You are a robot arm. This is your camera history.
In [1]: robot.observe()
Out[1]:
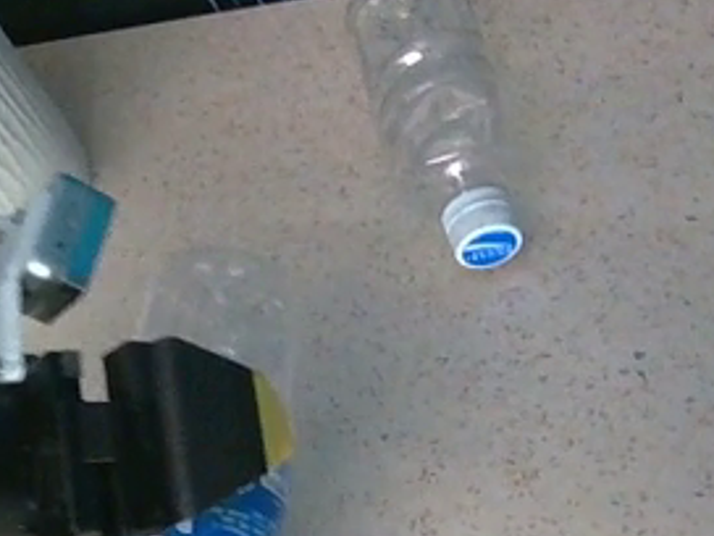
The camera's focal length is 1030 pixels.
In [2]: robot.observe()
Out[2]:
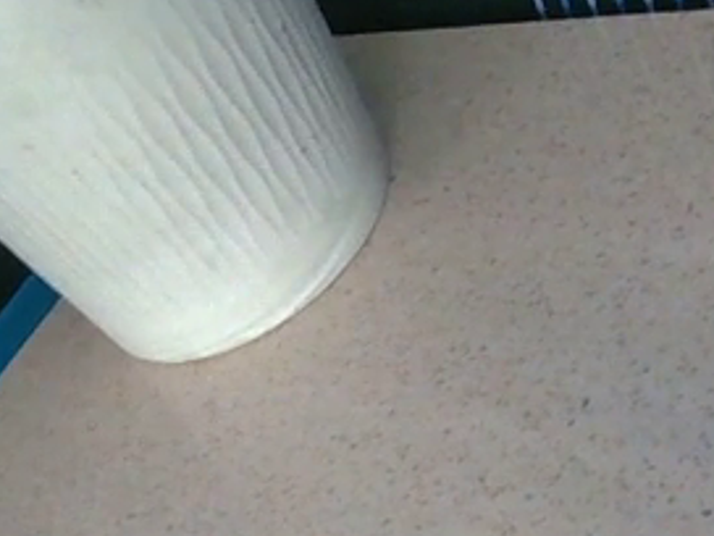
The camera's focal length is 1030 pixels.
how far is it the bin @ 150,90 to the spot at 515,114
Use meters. 0.236
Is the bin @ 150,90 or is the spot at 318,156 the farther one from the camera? spot at 318,156
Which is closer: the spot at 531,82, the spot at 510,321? spot at 510,321
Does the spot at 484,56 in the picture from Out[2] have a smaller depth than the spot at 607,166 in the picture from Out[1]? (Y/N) N
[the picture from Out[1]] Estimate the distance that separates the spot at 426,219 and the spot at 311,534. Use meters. 0.172
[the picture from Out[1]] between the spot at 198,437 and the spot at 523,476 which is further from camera spot at 523,476
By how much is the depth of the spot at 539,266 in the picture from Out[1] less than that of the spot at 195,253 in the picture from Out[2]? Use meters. 0.090
